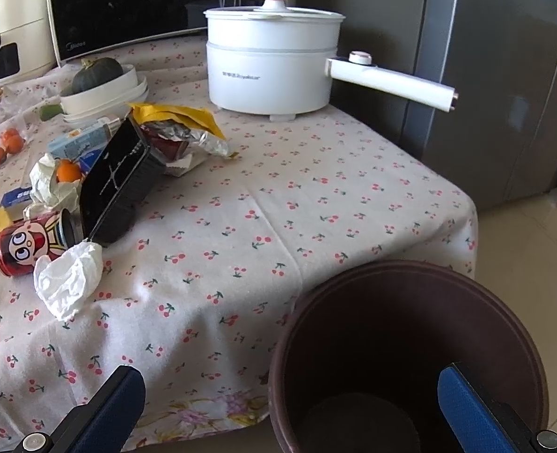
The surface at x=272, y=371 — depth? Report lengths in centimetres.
about 23.5 centimetres
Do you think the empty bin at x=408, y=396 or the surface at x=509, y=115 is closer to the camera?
the empty bin at x=408, y=396
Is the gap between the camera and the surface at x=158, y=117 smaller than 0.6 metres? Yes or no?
yes
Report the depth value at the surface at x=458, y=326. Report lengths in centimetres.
about 31.7 centimetres
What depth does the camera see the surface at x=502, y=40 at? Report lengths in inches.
about 18.2 inches
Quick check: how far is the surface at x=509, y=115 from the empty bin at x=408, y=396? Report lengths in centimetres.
about 65.2 centimetres
